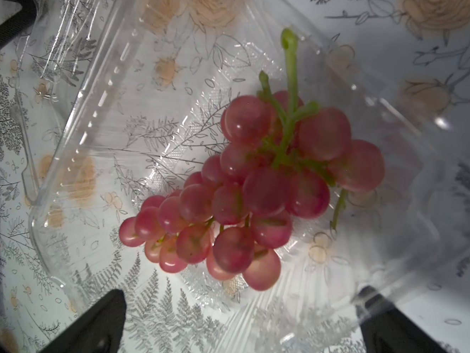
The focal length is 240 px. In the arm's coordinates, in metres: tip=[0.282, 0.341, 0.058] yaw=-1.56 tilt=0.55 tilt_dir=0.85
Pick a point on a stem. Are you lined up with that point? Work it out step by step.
Stem: pixel (343, 193)
Where the gripper would land: (274, 251)
Gap right in the picture: about 0.034 m
Gap up in the picture: about 0.035 m
Picture right, in the arm's axes = (cos(yaw), sin(yaw)) = (cos(-1.56), sin(-1.56)) = (0.011, -1.000)
Picture up, in the arm's axes = (-sin(yaw), cos(yaw)) = (1.000, 0.011)
Move = gap right * picture right + gap up * picture up = 0.034 * (0.011, -1.000) + 0.035 * (1.000, 0.011) = (0.035, -0.034) m
Target = tip + move = (0.282, 0.341) + (0.035, -0.034) = (0.317, 0.307) m
Length of the move = sqrt(0.035^2 + (-0.034)^2) = 0.049 m
Lined up (within 0.02 m)? 0.049 >= 0.02, so no
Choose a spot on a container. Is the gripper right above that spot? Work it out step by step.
Container: pixel (189, 42)
Where the gripper would land: (274, 251)
Gap right in the picture: about -0.055 m
Gap up in the picture: about 0.115 m
Picture right, in the arm's axes = (cos(yaw), sin(yaw)) = (cos(-1.56), sin(-1.56)) = (0.011, -1.000)
Picture up, in the arm's axes = (-sin(yaw), cos(yaw)) = (1.000, 0.011)
Move = gap right * picture right + gap up * picture up = -0.055 * (0.011, -1.000) + 0.115 * (1.000, 0.011) = (0.114, 0.056) m
Target = tip + move = (0.282, 0.341) + (0.114, 0.056) = (0.396, 0.397) m
Length of the move = sqrt(0.114^2 + 0.056^2) = 0.127 m
Lined up (within 0.02 m)? 0.127 >= 0.02, so no
